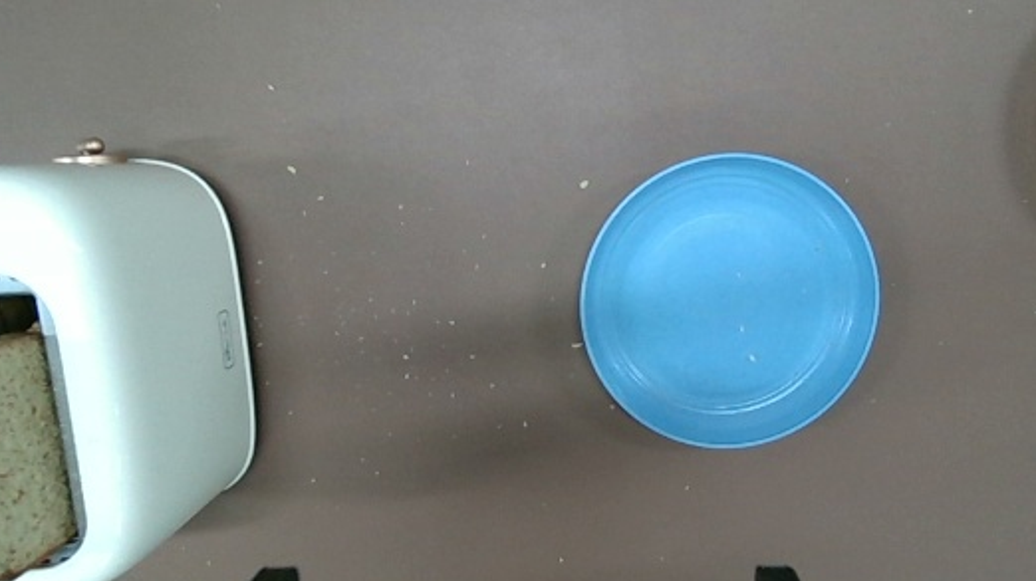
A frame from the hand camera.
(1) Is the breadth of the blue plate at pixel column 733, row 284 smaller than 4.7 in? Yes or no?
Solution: No.
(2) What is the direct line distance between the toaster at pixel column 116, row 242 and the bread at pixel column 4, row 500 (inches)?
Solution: 5.1 in.
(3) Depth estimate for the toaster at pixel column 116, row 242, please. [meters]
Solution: 0.385 m.
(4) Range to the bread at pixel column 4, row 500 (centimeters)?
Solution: 35.2 cm.
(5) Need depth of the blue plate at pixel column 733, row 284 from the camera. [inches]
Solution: 20.7 in.
